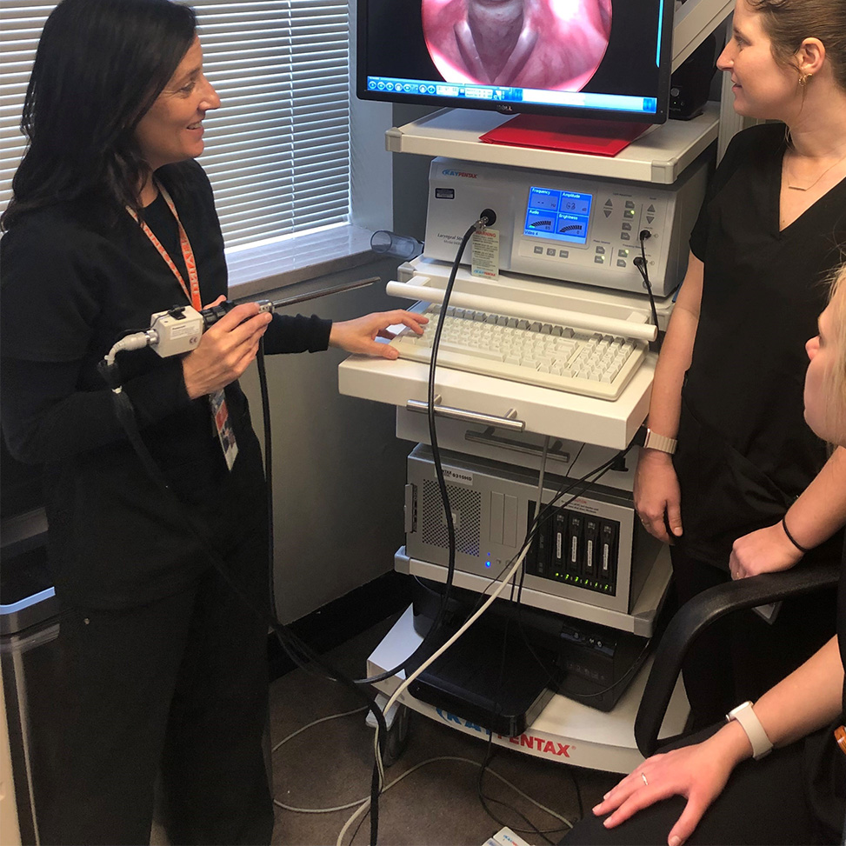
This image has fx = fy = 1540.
please estimate depth for the lanyard at pixel x=184, y=251
Tell me briefly. -> 2.36 meters.
Please compare the computer tower at pixel x=508, y=516 and point x=788, y=42 and say which is nearer to the camera. Tell me briefly. -> Point x=788, y=42, by the look of it.
Distance of the computer monitor at pixel x=516, y=3 relative to the computer tower at pixel x=508, y=516? Tell me briefly. -> ~0.90 meters
how far away is the white keyboard at pixel x=527, y=352 from point x=788, y=42
Tell me briefly. -> Around 0.66 meters.
Measure the lanyard at pixel x=184, y=251 to point x=616, y=524, straight line. Tell me briefly. -> Just about 0.89 meters.
Is point x=779, y=289 further back in the scene than point x=499, y=691? True or false? -> false
